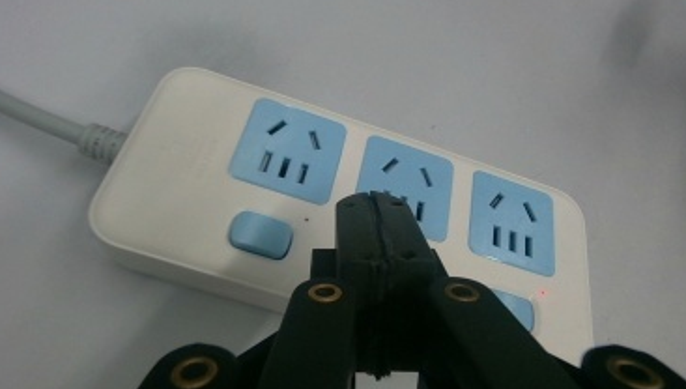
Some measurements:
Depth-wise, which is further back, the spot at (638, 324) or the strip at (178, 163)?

The spot at (638, 324) is more distant.

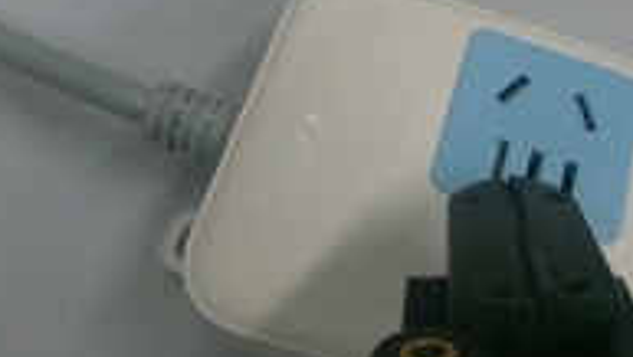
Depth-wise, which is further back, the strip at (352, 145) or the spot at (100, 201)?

The spot at (100, 201) is more distant.

